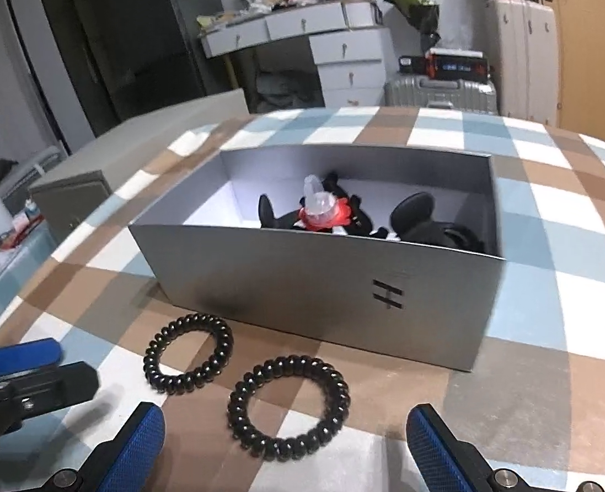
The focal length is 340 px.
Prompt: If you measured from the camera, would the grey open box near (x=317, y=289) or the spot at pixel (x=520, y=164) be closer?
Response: The grey open box near (x=317, y=289).

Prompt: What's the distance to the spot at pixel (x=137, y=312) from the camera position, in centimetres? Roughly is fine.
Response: 21 cm.

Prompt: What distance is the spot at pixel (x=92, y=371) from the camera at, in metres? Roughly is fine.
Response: 0.12 m.

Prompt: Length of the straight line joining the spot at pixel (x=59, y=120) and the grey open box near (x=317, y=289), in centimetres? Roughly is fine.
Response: 333 cm.

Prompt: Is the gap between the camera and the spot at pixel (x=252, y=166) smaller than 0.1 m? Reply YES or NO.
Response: NO.

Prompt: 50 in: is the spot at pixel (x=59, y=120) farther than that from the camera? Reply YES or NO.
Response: YES.

